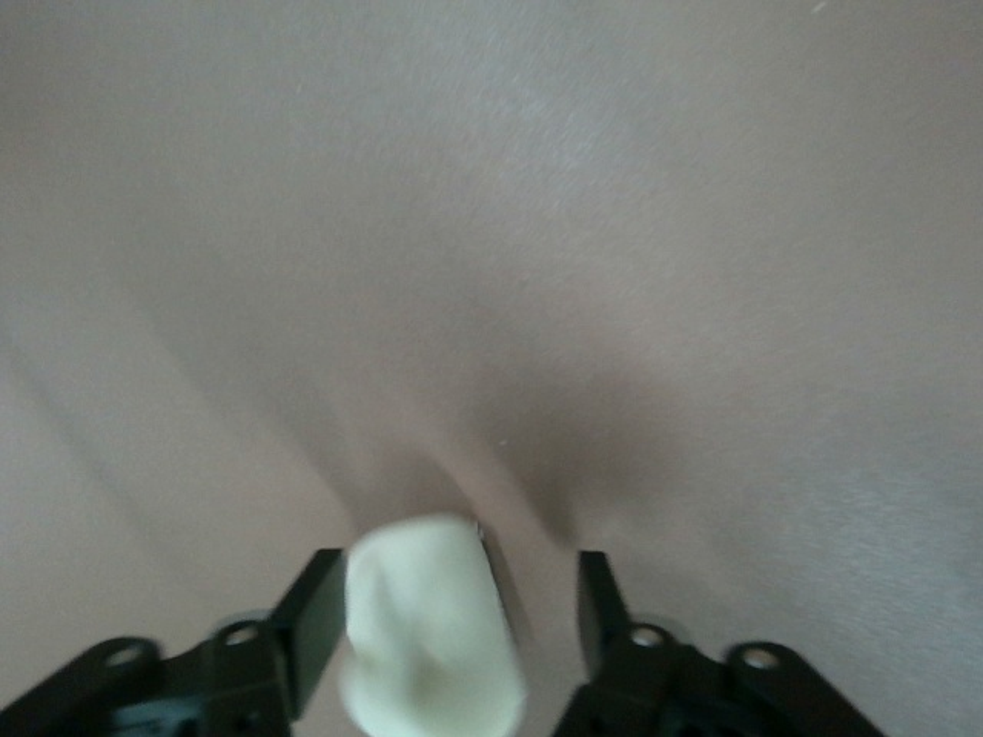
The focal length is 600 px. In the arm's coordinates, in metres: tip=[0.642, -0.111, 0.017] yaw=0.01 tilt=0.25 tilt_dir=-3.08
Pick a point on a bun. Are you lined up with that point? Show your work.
Bun: pixel (432, 628)
Going straight down, the gripper lands at: (458, 600)
Gap right in the picture ~ -0.005 m
Gap up in the picture ~ -0.004 m
Picture right, in the arm's axes = (cos(yaw), sin(yaw)) = (cos(0.01), sin(0.01)) = (1.000, 0.010)
Picture up, in the arm's axes = (-sin(yaw), cos(yaw)) = (-0.010, 1.000)
Move = gap right * picture right + gap up * picture up = -0.005 * (1.000, 0.010) + (-0.004) * (-0.010, 1.000) = (-0.005, -0.004) m
Goal = tip + move = (0.642, -0.111) + (-0.005, -0.004) = (0.637, -0.115) m
Distance to move = sqrt((-0.005)**2 + (-0.004)**2) = 0.006 m
Lined up (within 0.02 m)? 0.006 < 0.02, so yes
